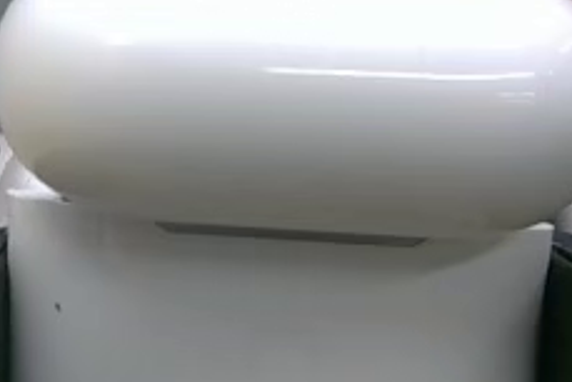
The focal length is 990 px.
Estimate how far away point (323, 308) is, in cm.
8.7
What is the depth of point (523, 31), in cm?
7.6
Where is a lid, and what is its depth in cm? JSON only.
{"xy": [305, 88], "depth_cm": 7.4}
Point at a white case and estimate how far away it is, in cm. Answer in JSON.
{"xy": [300, 253], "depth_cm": 8.6}
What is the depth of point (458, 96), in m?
0.07
